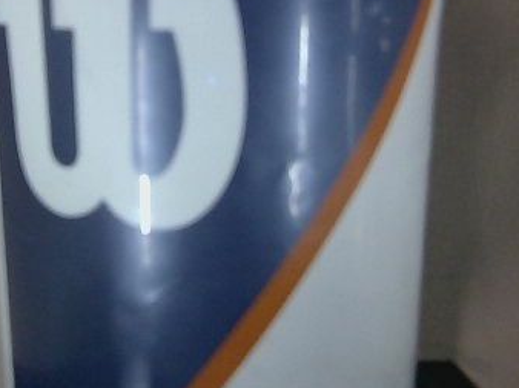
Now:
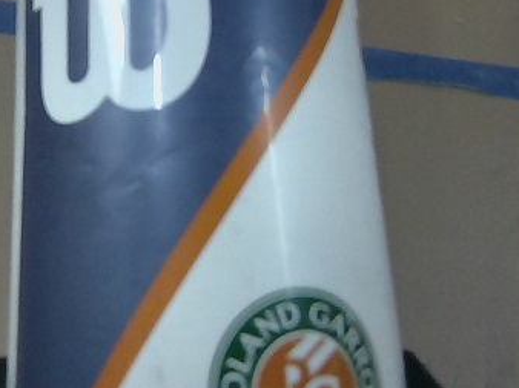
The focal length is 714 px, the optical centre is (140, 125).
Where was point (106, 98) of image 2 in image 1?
moved
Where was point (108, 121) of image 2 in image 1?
moved
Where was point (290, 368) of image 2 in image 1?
moved
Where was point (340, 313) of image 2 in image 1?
moved
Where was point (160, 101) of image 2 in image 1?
moved
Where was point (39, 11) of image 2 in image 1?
moved
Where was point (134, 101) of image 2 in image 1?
moved
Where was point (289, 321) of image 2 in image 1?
moved
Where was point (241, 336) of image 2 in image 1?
moved
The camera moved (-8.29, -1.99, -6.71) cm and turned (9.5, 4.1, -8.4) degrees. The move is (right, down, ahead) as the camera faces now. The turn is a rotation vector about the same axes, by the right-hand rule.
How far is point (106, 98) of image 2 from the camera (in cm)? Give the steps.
In image 1: it moved, so can't triangulate
Depth ≈ 11.6 cm
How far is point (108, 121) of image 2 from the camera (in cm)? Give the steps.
In image 1: it moved, so can't triangulate
Depth ≈ 11.6 cm
